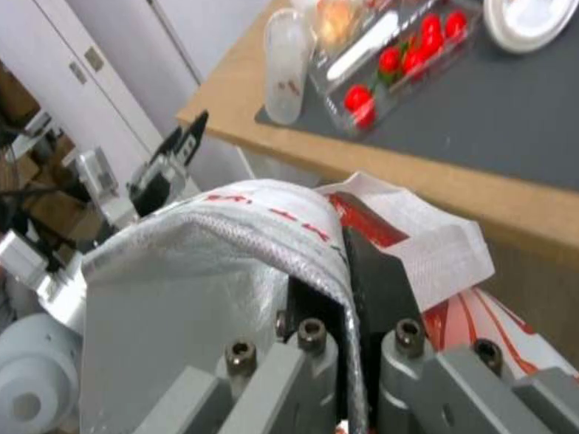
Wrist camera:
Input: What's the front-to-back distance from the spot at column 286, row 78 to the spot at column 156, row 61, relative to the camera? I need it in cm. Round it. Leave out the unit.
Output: 69
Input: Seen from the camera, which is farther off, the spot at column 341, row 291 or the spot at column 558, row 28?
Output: spot at column 558, row 28
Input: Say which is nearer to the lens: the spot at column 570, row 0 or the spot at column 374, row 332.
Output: spot at column 374, row 332
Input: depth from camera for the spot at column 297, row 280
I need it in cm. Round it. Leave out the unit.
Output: 11
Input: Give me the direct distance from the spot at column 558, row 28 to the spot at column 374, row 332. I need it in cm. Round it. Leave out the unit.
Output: 39
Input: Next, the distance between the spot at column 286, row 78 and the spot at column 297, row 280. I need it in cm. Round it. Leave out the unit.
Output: 46
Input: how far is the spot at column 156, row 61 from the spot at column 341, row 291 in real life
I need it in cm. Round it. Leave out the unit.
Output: 128
